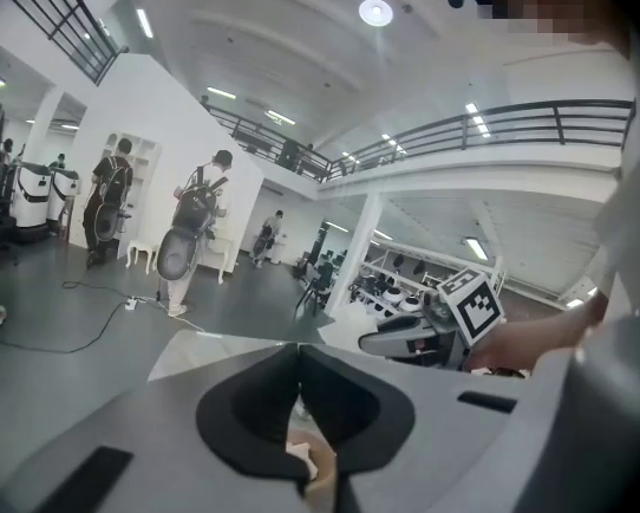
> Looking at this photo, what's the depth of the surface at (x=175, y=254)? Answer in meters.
1.231 m
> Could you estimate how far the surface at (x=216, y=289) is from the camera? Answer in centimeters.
249.0 cm
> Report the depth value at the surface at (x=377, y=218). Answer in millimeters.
3144 mm
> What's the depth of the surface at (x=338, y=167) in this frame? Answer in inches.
203.3 in
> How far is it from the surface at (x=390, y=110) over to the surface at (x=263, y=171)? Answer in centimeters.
428.5 cm
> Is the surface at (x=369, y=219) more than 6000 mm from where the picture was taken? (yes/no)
No
